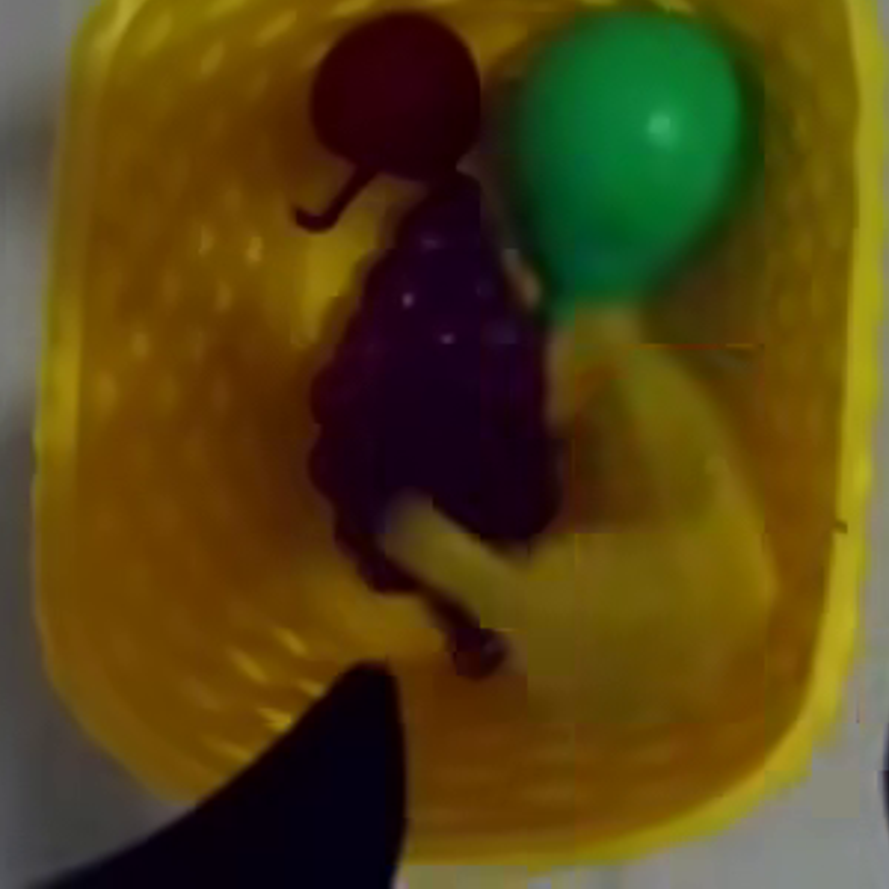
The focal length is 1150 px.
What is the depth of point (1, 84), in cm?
36.1
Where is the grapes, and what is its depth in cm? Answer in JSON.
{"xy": [434, 383], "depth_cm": 30.3}
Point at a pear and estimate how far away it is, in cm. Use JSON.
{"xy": [638, 131], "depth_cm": 27.6}
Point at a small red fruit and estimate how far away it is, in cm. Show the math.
Position in the image: (398, 84)
Edges: (340, 40), (404, 180)
Apparent span = √((404 - 340)² + (180 - 40)²) = 154 px
True span ≈ 4.3 cm
Depth = focal length · true span / apparent span = 1150 · 4.3 / 154 = 32.1 cm
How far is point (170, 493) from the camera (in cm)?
27.5
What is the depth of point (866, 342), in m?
0.246
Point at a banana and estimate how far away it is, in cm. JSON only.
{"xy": [653, 579], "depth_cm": 28.9}
